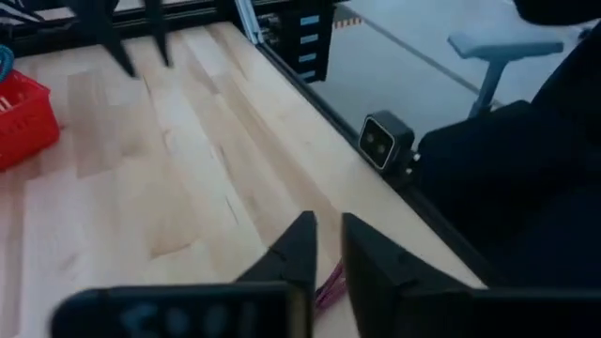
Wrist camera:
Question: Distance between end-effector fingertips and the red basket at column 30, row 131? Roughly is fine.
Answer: Distance is 36 cm.

